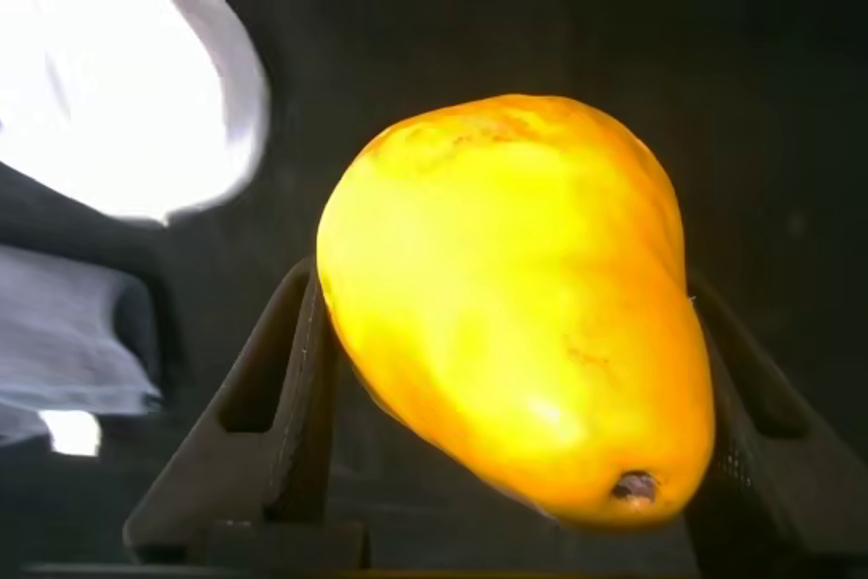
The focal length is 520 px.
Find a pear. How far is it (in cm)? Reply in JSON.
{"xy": [505, 306], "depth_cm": 7.1}
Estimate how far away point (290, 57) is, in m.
0.210
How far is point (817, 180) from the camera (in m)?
0.202
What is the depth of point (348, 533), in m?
0.064
